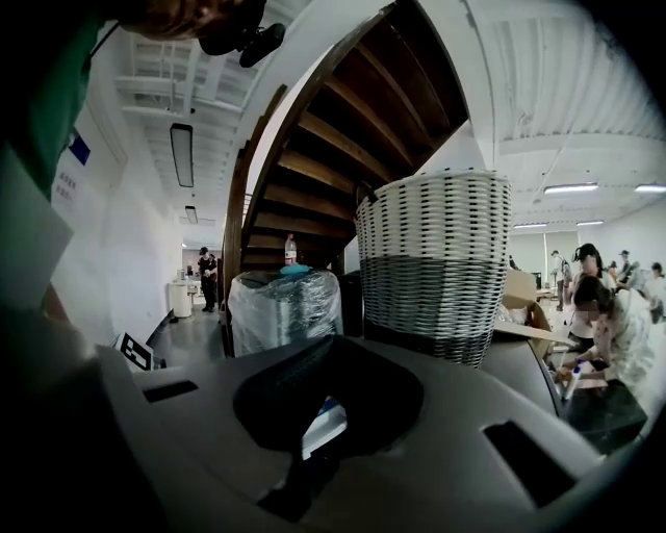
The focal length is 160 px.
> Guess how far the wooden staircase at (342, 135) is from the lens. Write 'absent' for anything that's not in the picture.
954 mm
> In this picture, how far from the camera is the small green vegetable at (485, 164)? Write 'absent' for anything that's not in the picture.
absent
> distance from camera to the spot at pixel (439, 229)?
219 mm
